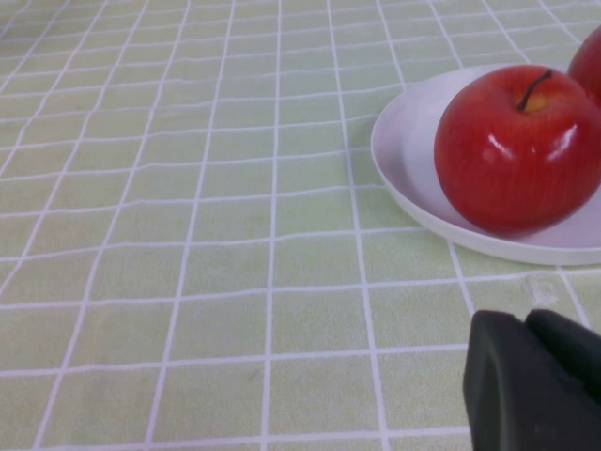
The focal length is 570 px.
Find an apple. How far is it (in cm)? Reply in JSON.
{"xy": [518, 136], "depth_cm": 25.3}
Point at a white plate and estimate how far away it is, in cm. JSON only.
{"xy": [404, 132], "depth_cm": 37.6}
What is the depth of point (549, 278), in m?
0.282
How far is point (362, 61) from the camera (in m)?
0.472
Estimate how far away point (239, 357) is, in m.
0.264
